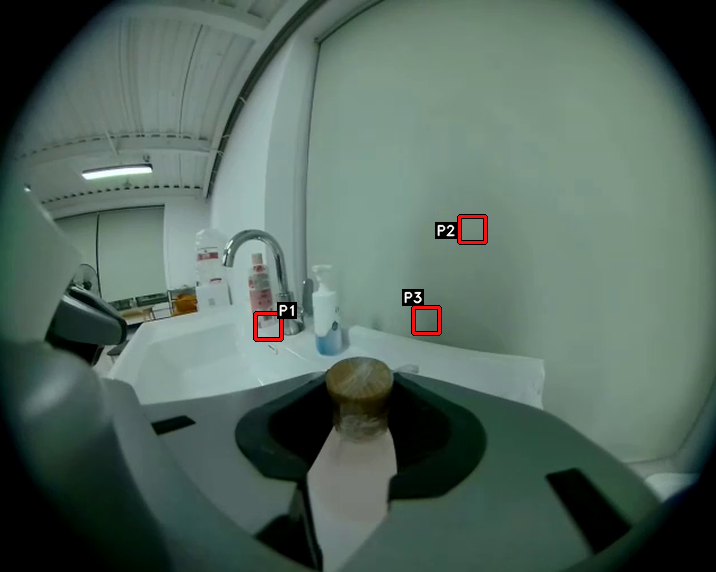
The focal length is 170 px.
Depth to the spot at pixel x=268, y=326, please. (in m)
Approx. 0.456 meters
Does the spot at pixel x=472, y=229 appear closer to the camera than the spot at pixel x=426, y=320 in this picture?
Yes
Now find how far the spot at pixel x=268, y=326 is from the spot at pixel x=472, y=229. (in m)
Approx. 0.582 meters
